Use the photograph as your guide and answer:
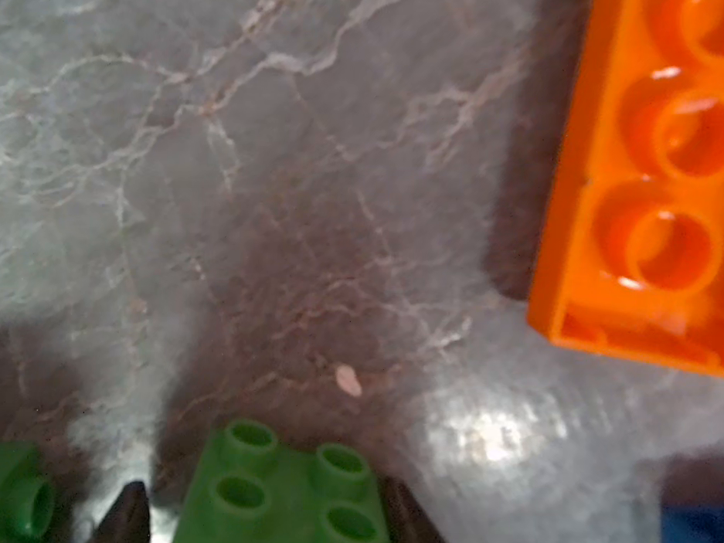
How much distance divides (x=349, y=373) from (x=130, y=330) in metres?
0.041

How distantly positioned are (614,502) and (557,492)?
10 mm

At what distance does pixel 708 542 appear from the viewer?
0.102 meters

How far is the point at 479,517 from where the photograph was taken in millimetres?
107

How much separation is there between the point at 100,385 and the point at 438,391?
2.49 inches

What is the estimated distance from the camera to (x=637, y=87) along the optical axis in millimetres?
89

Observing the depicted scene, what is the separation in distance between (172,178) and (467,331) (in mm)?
59

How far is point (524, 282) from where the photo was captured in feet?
0.328

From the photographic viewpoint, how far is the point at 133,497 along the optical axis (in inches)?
3.40

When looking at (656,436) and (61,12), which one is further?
(656,436)

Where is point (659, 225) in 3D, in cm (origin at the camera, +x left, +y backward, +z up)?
(-4.5, -9.2, 0.7)

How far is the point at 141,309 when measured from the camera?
0.304ft

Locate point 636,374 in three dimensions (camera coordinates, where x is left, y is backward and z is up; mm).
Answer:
(-46, -105, -16)

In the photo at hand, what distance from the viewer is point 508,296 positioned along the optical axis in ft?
0.328

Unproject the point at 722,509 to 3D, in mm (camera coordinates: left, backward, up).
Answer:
(-61, -110, -38)

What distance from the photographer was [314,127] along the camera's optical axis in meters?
0.091

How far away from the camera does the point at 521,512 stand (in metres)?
0.108

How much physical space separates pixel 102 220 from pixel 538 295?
0.250 ft

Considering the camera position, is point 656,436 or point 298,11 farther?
point 656,436

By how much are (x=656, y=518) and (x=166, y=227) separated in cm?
10.1

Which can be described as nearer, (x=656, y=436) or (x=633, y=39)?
(x=633, y=39)
